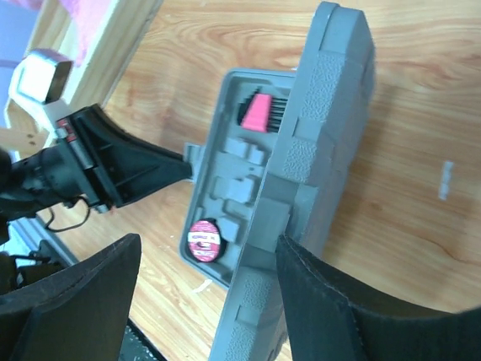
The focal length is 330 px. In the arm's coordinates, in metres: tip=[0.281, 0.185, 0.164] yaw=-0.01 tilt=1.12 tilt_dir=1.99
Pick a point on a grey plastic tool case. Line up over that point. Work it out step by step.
Grey plastic tool case: at (311, 152)
Where the gripper would land: (335, 237)
Offset right in the picture ≈ 0.038 m, ignoring height (the point only appears left of the landing spot because of the viewpoint)
Offset up in the picture ≈ 0.042 m
Picture right, in the arm's axes = (cos(yaw), sin(yaw)) = (cos(-0.01), sin(-0.01)) = (1.000, -0.010)
Picture up, in the arm's axes = (-sin(yaw), cos(yaw)) = (0.010, 1.000)
Move = offset right * picture right + offset up * picture up = 0.038 * (1.000, -0.010) + 0.042 * (0.010, 1.000) = (0.038, 0.042) m
New position = tip + move = (0.281, 0.185) + (0.038, 0.042) = (0.319, 0.227) m
Distance to move = sqrt(0.038^2 + 0.042^2) = 0.057 m
Already lined up (within 0.02 m)? 0.057 >= 0.02, so no
